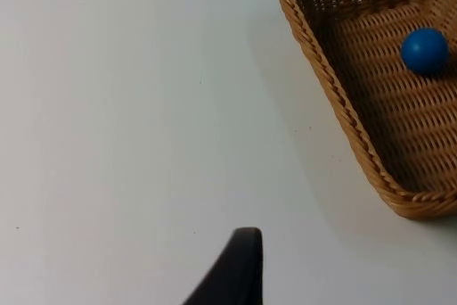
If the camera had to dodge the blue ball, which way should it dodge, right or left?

left

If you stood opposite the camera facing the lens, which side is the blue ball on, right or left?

left

